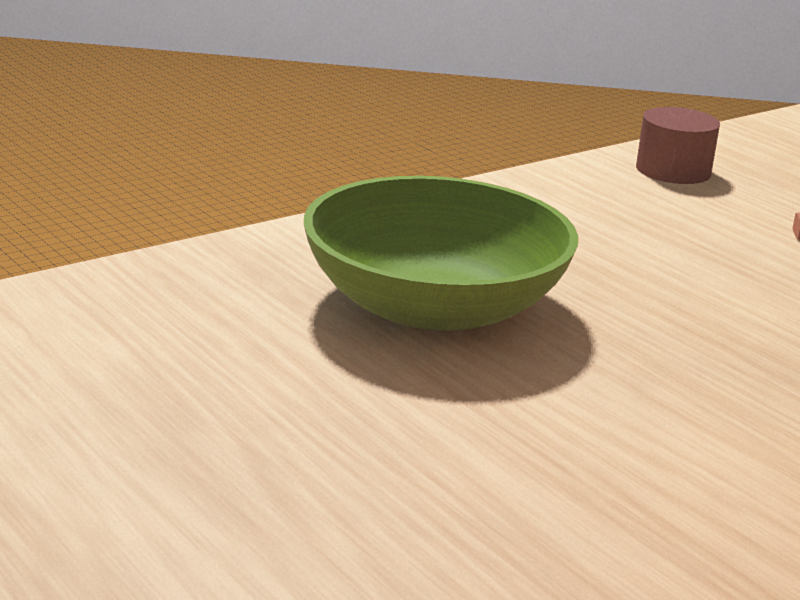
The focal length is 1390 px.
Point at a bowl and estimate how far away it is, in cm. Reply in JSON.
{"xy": [439, 248], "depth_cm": 51.7}
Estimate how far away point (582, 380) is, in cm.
44.8
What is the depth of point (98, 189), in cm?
260.4
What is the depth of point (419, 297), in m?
0.44
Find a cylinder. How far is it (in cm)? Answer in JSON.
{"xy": [677, 145], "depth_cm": 60.9}
